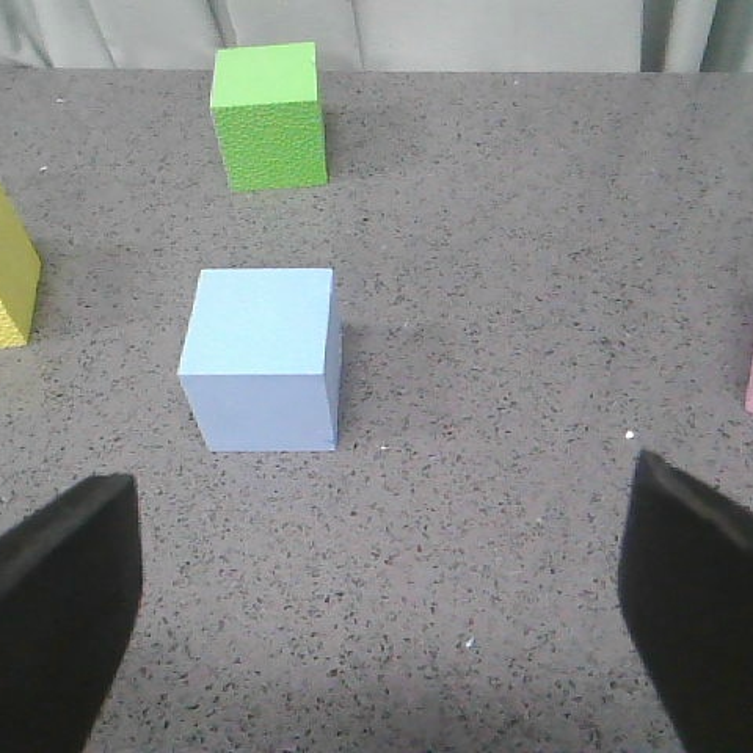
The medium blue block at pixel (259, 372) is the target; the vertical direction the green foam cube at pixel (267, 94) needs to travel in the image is down.
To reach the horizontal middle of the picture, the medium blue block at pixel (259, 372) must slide right.
